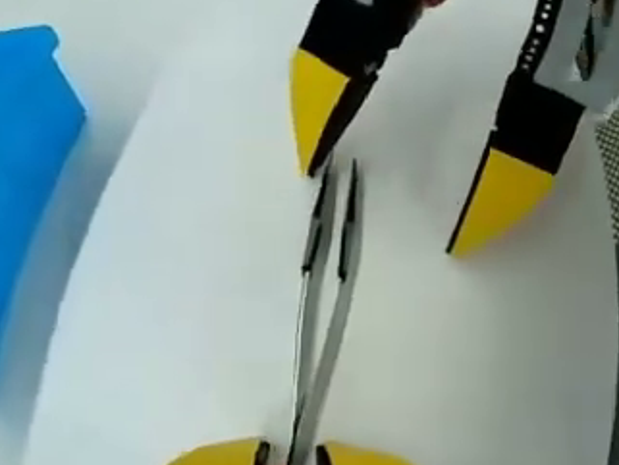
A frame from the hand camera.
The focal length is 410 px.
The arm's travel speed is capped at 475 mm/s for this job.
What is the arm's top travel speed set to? 475 mm/s
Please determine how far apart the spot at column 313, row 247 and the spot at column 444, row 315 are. About 52 mm, straight-line.
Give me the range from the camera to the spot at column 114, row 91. Roughly 175 mm from the viewpoint.
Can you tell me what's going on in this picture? A pair of metal tweezers with dark tips is held between yellow fingertips at the bottom edge, over a white surface, with another black-and-yellow gripper near the tips and a blue object off to the left.
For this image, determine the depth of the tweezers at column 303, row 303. Roughly 138 mm from the viewpoint.
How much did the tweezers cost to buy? I can't tell their price from a photo.
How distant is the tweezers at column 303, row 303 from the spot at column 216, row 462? ~64 mm
